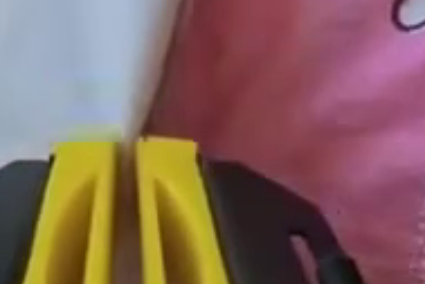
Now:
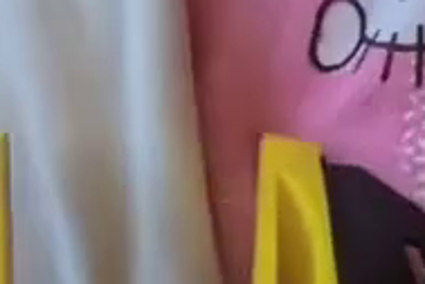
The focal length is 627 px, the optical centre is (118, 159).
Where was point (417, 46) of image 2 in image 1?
out of view
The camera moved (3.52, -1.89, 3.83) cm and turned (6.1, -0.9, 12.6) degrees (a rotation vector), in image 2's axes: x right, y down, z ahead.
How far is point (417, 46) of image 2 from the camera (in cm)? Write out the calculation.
Same point in image 1: out of view, so can't triangulate
Depth ≈ 15.7 cm
